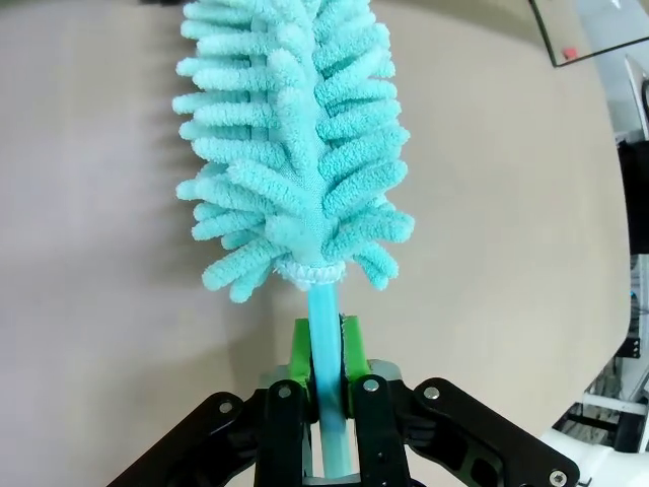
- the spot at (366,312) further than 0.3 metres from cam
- No.
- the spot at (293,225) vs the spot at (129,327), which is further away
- The spot at (129,327), I'd say.
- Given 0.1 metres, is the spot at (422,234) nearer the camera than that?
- No.
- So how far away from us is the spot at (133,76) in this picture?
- Maybe 0.139 metres.
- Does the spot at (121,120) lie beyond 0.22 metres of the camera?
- No.
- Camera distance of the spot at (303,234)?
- That's 0.103 metres.
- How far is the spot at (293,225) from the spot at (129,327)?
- It's about 0.094 metres.
